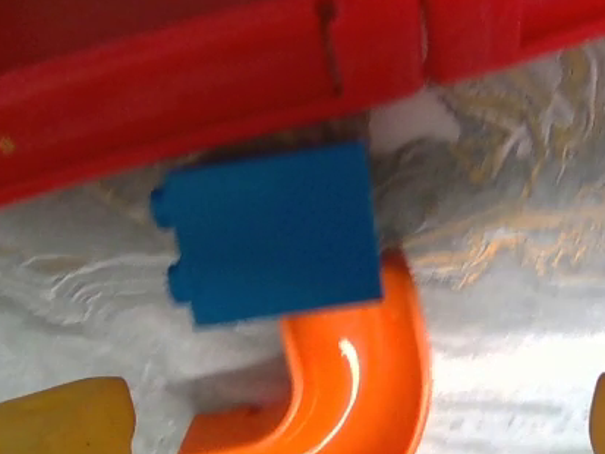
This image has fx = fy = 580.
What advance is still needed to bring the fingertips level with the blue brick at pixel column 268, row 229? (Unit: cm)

About 3 centimetres.

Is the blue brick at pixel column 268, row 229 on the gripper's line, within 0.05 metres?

Yep.

